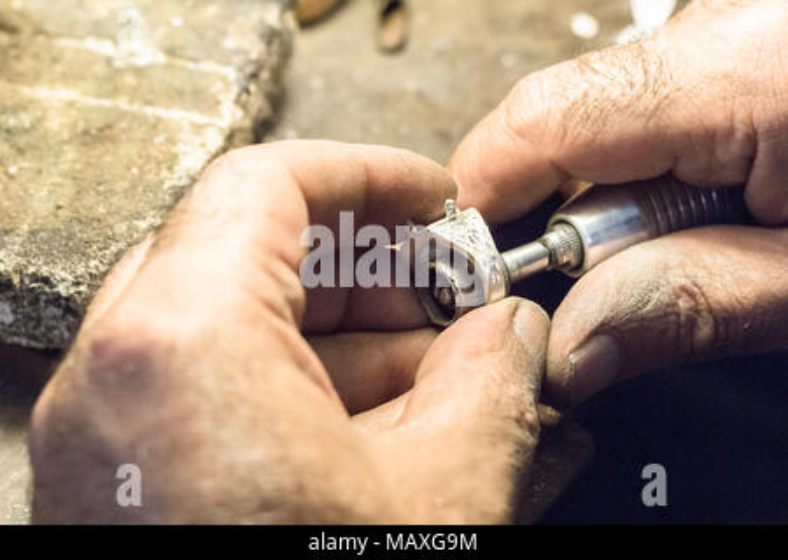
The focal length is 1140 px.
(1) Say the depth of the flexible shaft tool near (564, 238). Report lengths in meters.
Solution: 0.249 metres.
